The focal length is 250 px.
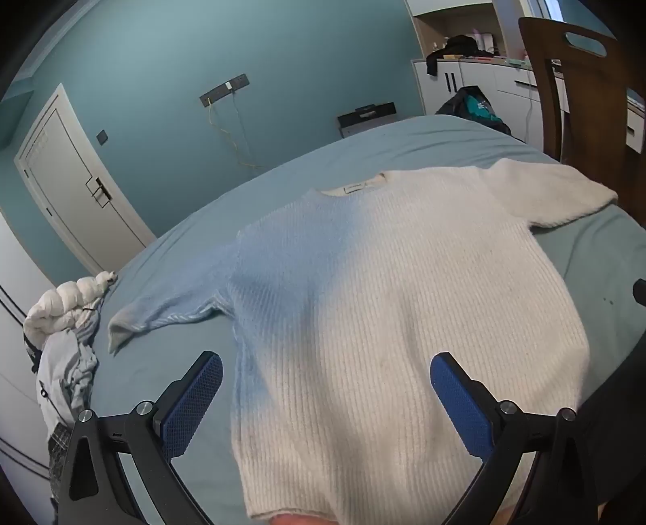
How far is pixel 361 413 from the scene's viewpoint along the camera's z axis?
231mm

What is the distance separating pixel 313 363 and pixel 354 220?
284 mm

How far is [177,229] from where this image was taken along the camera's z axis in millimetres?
813

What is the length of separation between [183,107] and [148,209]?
0.774 meters

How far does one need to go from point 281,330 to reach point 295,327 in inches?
0.80

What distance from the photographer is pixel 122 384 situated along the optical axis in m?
0.368

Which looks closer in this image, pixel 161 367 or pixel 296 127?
pixel 161 367

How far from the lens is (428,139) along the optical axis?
663 millimetres

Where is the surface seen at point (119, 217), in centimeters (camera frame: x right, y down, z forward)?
(-150.7, -36.4, 137.6)

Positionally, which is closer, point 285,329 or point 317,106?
point 285,329

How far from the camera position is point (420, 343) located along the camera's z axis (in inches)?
10.53

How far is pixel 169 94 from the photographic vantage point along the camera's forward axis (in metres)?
1.105

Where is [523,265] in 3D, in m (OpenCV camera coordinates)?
(0.293, -0.001, 0.278)

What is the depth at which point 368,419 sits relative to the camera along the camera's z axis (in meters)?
0.223

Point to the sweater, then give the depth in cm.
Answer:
(404, 303), 31.4 cm

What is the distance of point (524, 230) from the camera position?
30.8cm

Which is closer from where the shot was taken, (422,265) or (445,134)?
(422,265)

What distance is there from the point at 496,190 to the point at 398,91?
155.7cm
